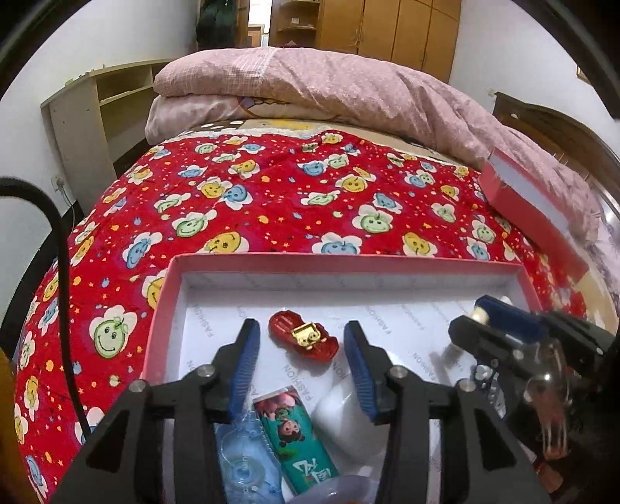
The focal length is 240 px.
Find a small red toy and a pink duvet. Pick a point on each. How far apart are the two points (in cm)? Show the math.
Small red toy: at (309, 338), depth ≈ 11.3 cm
Pink duvet: at (386, 97), depth ≈ 45.5 cm
Gap in the image plane ≈ 50.1 cm
Depth gap = 45.5 - 11.3 = 34.2 cm
Total distance = √(gap in the image plane² + depth gap²) = √(50.1² + 34.2²) = 60.7 cm
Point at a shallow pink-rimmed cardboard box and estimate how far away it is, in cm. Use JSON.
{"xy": [405, 301], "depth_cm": 14.9}
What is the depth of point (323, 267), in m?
0.131
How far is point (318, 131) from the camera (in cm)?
36.2
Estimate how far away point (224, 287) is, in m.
0.133
